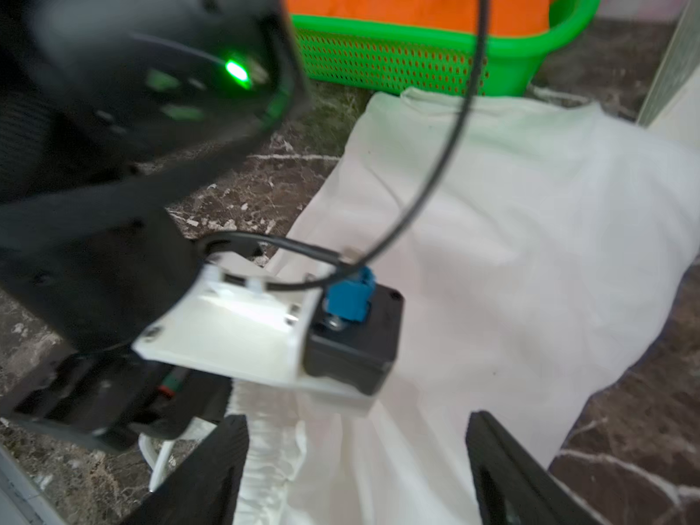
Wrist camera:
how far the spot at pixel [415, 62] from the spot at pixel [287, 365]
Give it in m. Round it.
0.32 m
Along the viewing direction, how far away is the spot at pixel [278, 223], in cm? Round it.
34 cm
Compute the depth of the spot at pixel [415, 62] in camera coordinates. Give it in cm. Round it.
31 cm
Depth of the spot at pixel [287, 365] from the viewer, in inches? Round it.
4 in
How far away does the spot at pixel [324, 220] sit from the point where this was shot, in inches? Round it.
13 in
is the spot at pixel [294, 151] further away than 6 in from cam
yes
